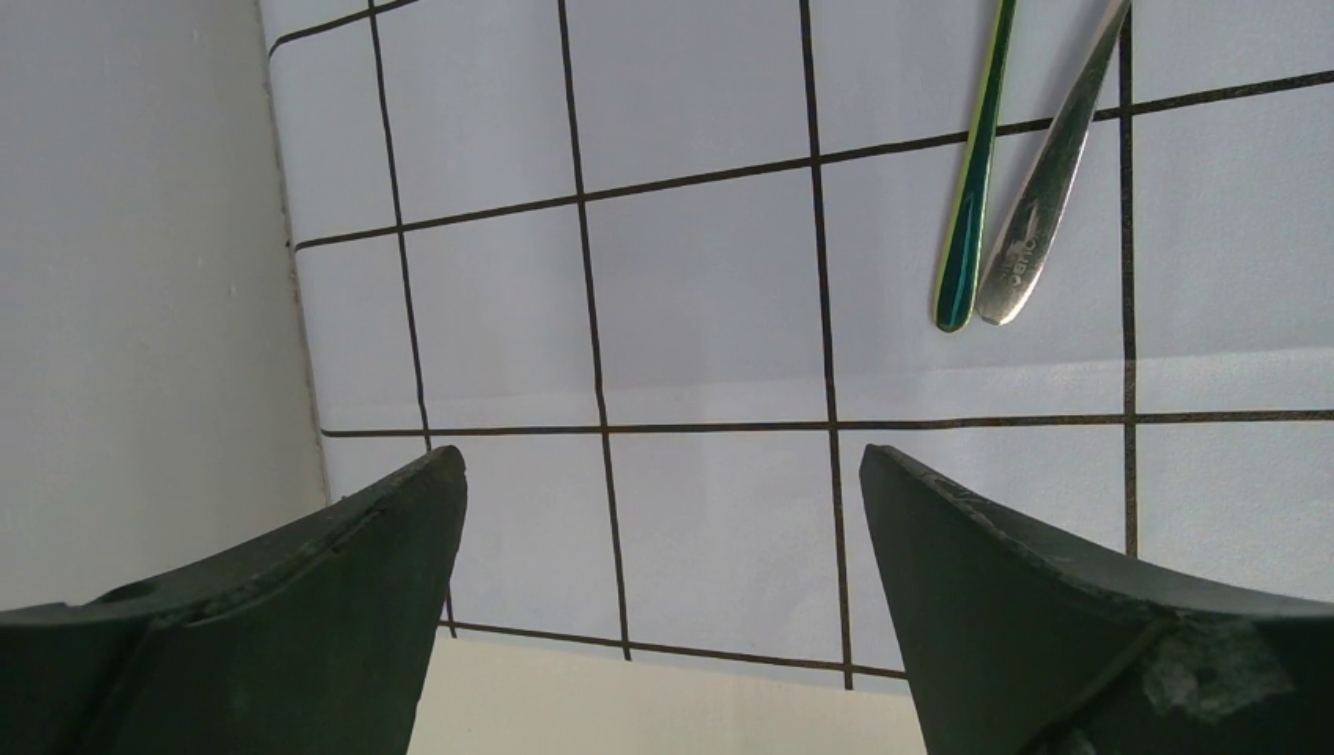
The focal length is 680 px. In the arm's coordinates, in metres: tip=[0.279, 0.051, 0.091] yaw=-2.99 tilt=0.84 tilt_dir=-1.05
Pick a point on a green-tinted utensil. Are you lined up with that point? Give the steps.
Green-tinted utensil: pixel (960, 260)
Spot straight below the gripper: (758, 407)
Error right in the picture: about 0.061 m
Error up in the picture: about 0.047 m
Picture right, in the arm's axes = (cos(yaw), sin(yaw)) = (cos(-2.99), sin(-2.99)) = (-0.989, -0.151)
Picture up, in the arm's axes = (-sin(yaw), cos(yaw)) = (0.151, -0.989)
Move = error right * picture right + error up * picture up = 0.061 * (-0.989, -0.151) + 0.047 * (0.151, -0.989) = (-0.053, -0.056) m
Goal = tip + move = (0.279, 0.051) + (-0.053, -0.056) = (0.226, -0.005) m
Length of the move = sqrt((-0.053)^2 + (-0.056)^2) = 0.077 m
Lined up (within 0.02 m)? 0.077 >= 0.02, so no
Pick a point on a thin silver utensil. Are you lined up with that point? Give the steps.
Thin silver utensil: pixel (1012, 274)
Spot straight below the gripper: (758, 407)
Error right in the picture: about 0.074 m
Error up in the picture: about 0.043 m
Picture right, in the arm's axes = (cos(yaw), sin(yaw)) = (cos(-2.99), sin(-2.99)) = (-0.989, -0.151)
Picture up, in the arm's axes = (-sin(yaw), cos(yaw)) = (0.151, -0.989)
Move = error right * picture right + error up * picture up = 0.074 * (-0.989, -0.151) + 0.043 * (0.151, -0.989) = (-0.067, -0.054) m
Goal = tip + move = (0.279, 0.051) + (-0.067, -0.054) = (0.212, -0.003) m
Length of the move = sqrt((-0.067)^2 + (-0.054)^2) = 0.086 m
Lined up (within 0.02 m)? 0.086 >= 0.02, so no
